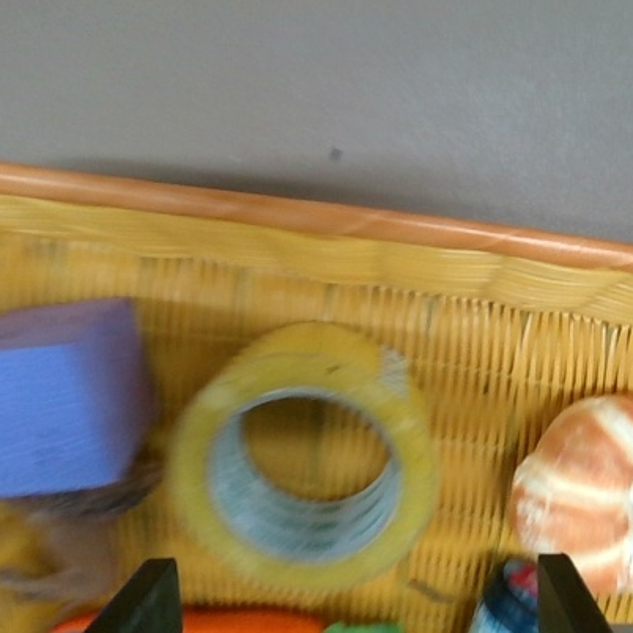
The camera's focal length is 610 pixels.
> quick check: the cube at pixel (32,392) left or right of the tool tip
left
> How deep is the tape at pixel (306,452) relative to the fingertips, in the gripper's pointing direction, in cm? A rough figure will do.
14 cm
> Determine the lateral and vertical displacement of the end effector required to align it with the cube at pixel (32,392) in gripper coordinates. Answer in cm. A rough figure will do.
left 13 cm, up 3 cm
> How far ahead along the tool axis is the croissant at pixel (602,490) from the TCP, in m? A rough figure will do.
0.09 m
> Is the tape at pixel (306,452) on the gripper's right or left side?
left
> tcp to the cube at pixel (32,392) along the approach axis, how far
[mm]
68 mm
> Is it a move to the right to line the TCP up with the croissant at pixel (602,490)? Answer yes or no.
yes
